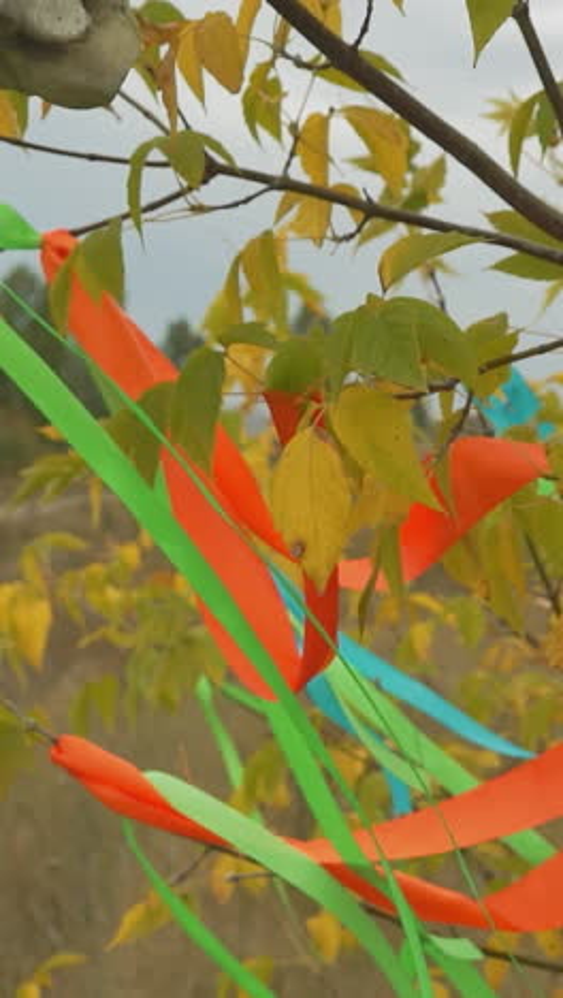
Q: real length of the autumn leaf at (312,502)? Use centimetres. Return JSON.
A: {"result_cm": 6.8}
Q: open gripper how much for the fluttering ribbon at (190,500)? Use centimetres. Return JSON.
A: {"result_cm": 4.2}
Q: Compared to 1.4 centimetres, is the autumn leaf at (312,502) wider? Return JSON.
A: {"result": true}
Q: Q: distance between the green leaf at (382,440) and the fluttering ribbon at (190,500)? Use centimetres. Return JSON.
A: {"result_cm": 22.3}
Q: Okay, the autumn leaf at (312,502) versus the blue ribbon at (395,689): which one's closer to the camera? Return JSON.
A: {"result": "autumn leaf"}
